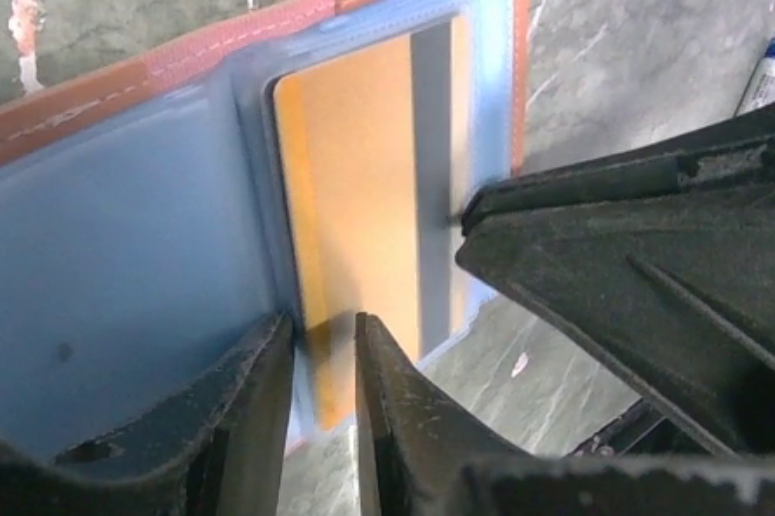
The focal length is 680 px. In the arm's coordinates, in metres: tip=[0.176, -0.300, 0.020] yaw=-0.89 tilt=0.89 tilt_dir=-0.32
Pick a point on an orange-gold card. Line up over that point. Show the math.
Orange-gold card: at (349, 175)
Where the gripper would land: (330, 323)
Gap right in the picture ≈ 0.004 m
Gap up in the picture ≈ 0.035 m
Picture right, in the arm's axes = (cos(yaw), sin(yaw)) = (cos(-0.89), sin(-0.89)) = (0.629, -0.777)
Picture up, in the arm's axes = (-sin(yaw), cos(yaw)) = (0.777, 0.629)
Move = gap right * picture right + gap up * picture up = 0.004 * (0.629, -0.777) + 0.035 * (0.777, 0.629) = (0.030, 0.019) m
Goal = tip + move = (0.176, -0.300) + (0.030, 0.019) = (0.206, -0.281) m
Distance to move = sqrt(0.030^2 + 0.019^2) = 0.036 m
Already lined up (within 0.02 m)? 0.036 >= 0.02, so no
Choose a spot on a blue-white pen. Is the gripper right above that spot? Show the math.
Blue-white pen: at (767, 70)
Where the gripper would land: (330, 323)
Gap right in the picture ≈ 0.287 m
Gap up in the picture ≈ 0.019 m
Picture right, in the arm's axes = (cos(yaw), sin(yaw)) = (cos(-0.89), sin(-0.89)) = (0.629, -0.777)
Picture up, in the arm's axes = (-sin(yaw), cos(yaw)) = (0.777, 0.629)
Move = gap right * picture right + gap up * picture up = 0.287 * (0.629, -0.777) + 0.019 * (0.777, 0.629) = (0.195, -0.211) m
Goal = tip + move = (0.176, -0.300) + (0.195, -0.211) = (0.371, -0.511) m
Distance to move = sqrt(0.195^2 + (-0.211)^2) = 0.287 m
Lined up (within 0.02 m)? 0.287 >= 0.02, so no
